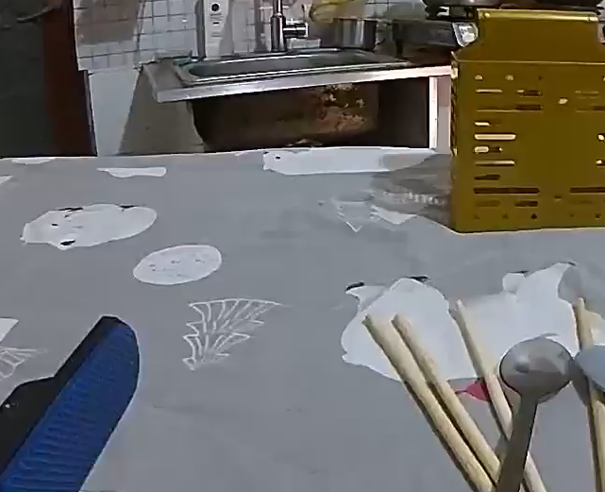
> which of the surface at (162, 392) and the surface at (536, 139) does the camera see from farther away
the surface at (536, 139)
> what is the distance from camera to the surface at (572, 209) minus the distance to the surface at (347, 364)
0.12 meters
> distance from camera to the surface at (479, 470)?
0.21 meters
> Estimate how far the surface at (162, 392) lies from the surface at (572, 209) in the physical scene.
0.32 meters
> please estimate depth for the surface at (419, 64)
1.27 meters
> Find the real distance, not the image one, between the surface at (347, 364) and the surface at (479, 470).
0.10 meters
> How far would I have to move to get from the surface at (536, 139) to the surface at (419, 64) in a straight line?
0.94 meters
